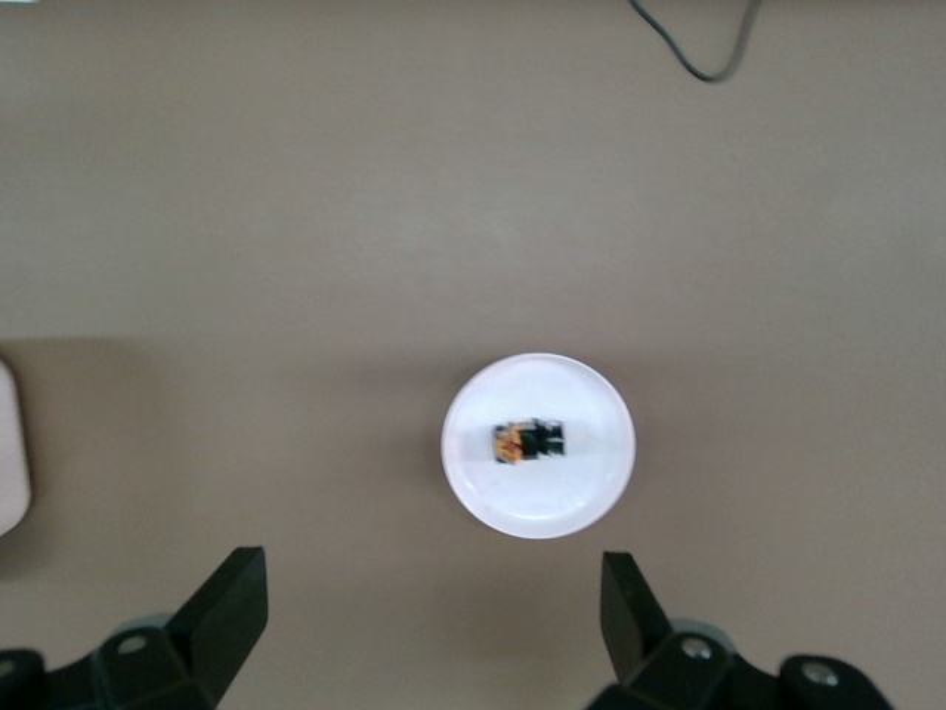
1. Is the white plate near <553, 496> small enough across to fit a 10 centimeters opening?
No
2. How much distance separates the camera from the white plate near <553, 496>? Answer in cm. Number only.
57.3
